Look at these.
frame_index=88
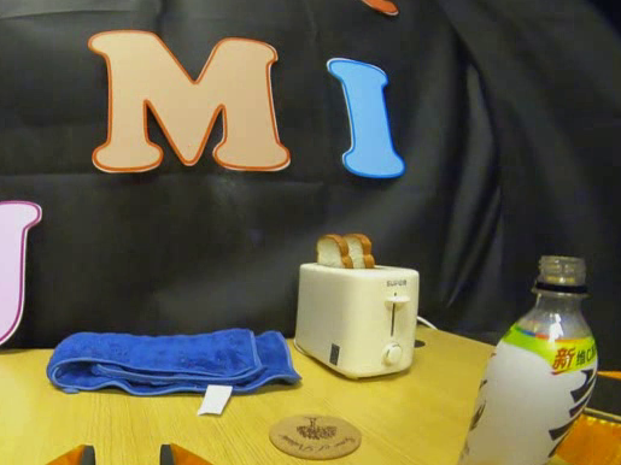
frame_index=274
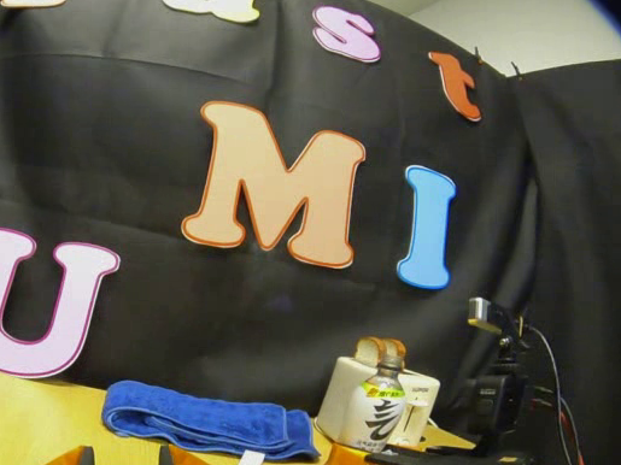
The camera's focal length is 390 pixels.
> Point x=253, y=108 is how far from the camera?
76.4 cm
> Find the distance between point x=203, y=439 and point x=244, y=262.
35.5 cm
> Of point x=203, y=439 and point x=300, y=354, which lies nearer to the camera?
Point x=203, y=439
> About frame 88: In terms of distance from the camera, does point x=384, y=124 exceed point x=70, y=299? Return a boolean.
True
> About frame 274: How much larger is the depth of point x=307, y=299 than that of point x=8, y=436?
45.7 cm
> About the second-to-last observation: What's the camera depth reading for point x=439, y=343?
69.0 cm
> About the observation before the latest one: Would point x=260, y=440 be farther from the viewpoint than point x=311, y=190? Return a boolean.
False
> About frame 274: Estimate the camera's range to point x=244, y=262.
68.7 cm
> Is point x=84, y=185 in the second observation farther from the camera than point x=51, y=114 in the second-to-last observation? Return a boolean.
True
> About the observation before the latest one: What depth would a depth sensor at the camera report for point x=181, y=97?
61.5 cm
